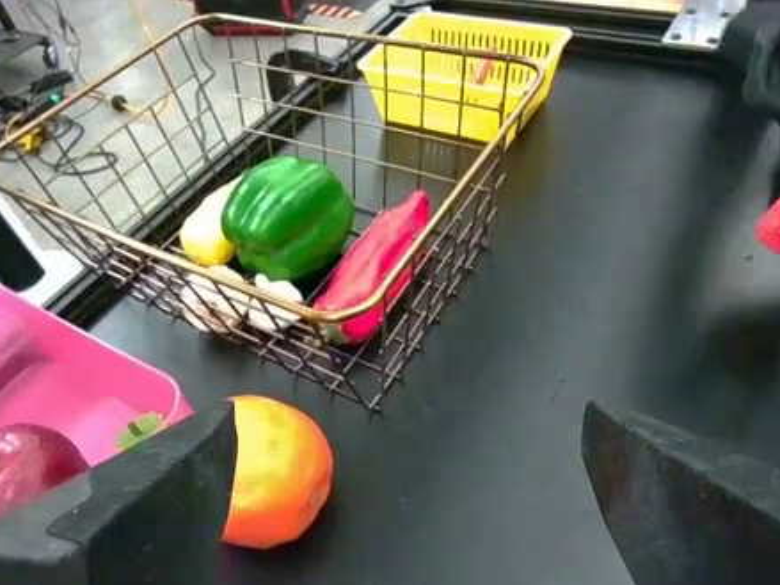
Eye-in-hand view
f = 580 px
> how far till the fingertips are even with the green pepper located at (290,208)
A rough figure will do. Tell me briefly.
Estimated 27cm.
> In the wrist camera, up or down from the end effector centerline, how far is the orange located at (281,477)? A rough figure will do. Answer in a sentence.
I'd say 10cm down.
> sideways move needed to align with the red apple located at (25,459)? A rough figure will do. Tell me briefly.
Just about 17cm to the left.
> How far is it, along the gripper's heading, from the fingertips to the orange located at (281,477)? A rough figure will do. Tell me briefly.
Looks like 12cm.
